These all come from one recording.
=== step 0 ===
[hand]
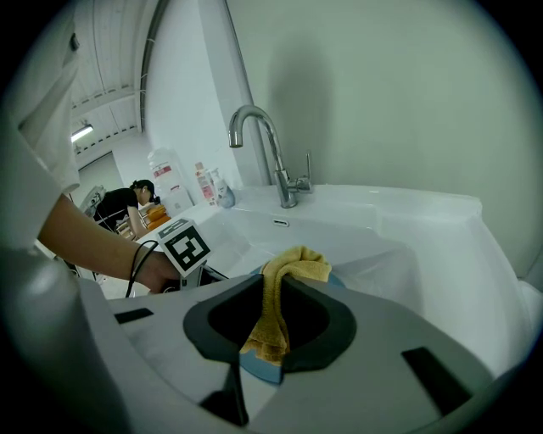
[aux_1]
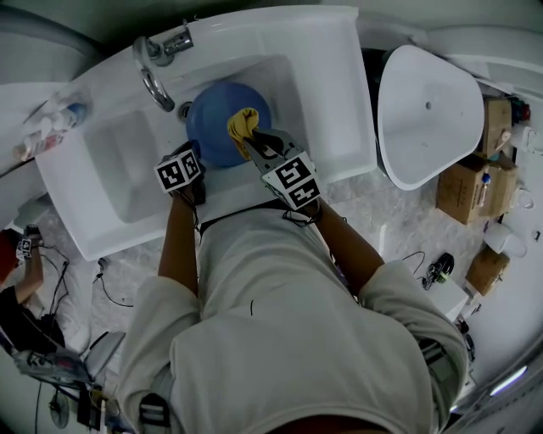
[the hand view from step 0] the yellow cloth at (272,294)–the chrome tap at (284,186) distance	27.5 cm.
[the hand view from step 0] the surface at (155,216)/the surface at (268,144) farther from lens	The surface at (155,216).
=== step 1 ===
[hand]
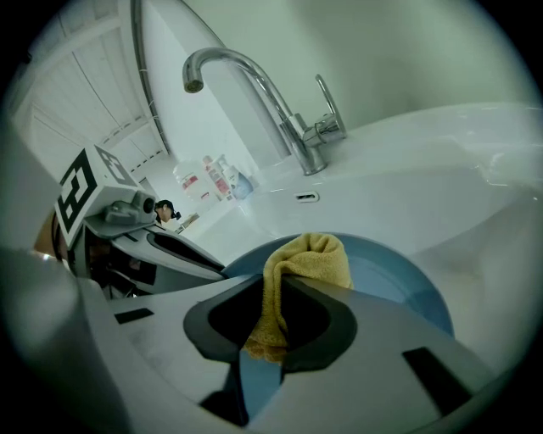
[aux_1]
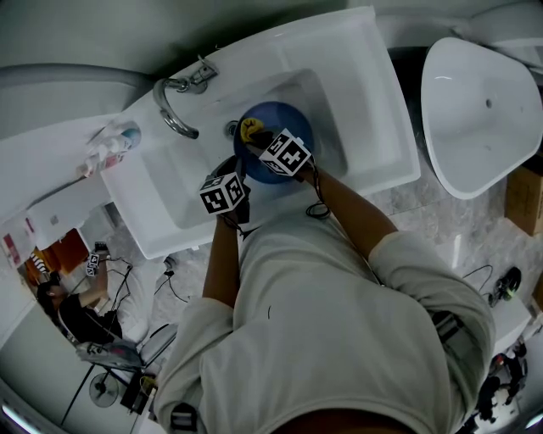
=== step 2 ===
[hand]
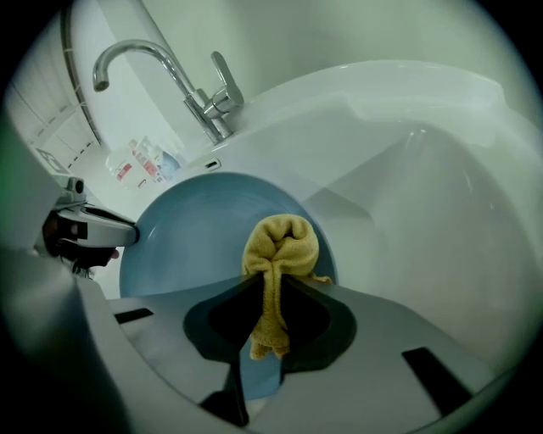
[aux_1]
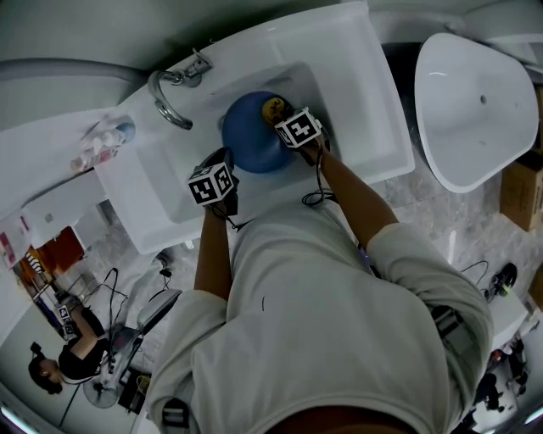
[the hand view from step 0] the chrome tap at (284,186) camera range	33.1 cm.
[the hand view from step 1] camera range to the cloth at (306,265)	9.7 cm.
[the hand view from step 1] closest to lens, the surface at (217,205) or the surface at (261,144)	The surface at (261,144).
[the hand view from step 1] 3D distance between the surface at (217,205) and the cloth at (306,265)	58.2 cm.
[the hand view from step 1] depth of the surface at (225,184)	46.8 cm.
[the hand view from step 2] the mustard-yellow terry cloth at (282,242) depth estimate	10.7 cm.
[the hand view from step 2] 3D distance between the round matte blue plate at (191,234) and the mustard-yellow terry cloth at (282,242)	10.9 cm.
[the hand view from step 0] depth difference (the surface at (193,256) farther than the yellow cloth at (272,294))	7.0 cm.
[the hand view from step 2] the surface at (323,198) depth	16.0 cm.
